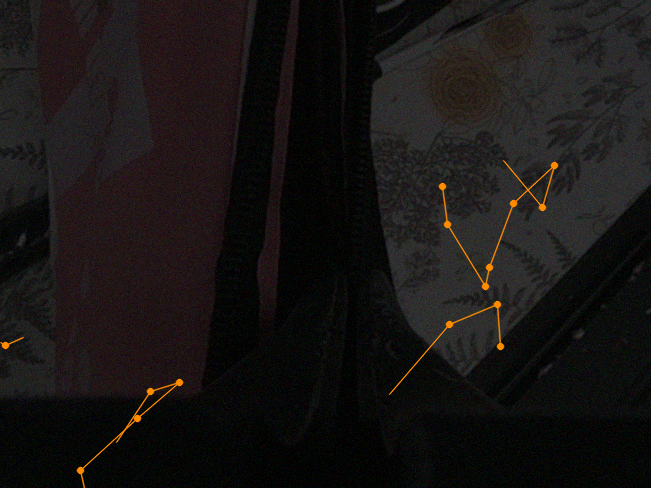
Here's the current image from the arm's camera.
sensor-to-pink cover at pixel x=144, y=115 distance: 0.162 metres
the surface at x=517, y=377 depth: 0.355 metres
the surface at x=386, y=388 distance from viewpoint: 0.085 metres
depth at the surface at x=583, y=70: 0.375 metres
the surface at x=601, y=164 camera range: 0.372 metres
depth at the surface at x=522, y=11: 0.373 metres
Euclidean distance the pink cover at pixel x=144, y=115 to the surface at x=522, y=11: 0.277 metres
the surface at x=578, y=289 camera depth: 0.365 metres
